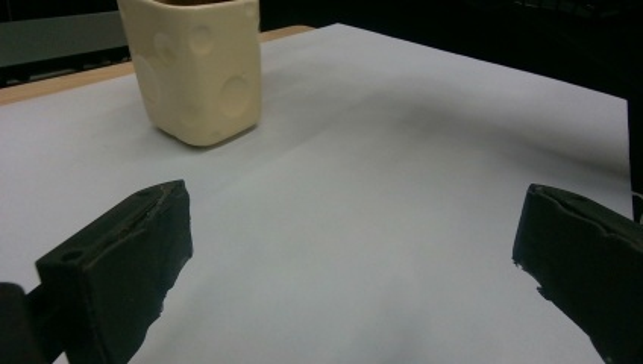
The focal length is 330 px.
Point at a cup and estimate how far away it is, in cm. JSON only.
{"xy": [193, 37], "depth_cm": 22.1}
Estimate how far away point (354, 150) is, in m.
0.299
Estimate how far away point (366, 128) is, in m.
0.334
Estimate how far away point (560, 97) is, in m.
0.451
